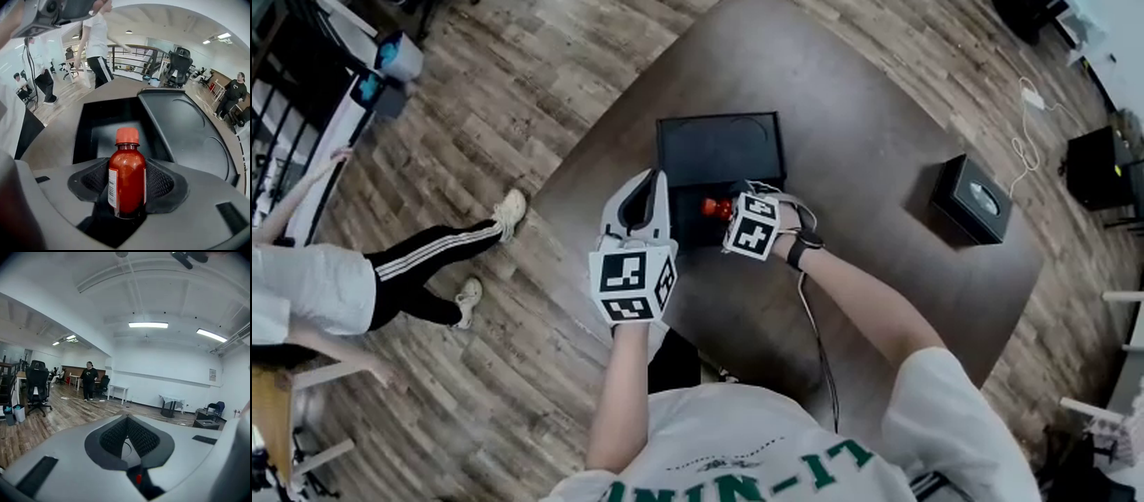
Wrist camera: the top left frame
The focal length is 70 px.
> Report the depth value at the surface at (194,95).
6.9 feet.
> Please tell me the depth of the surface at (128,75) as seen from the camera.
7.3 feet.
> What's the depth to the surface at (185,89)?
7.7 feet.
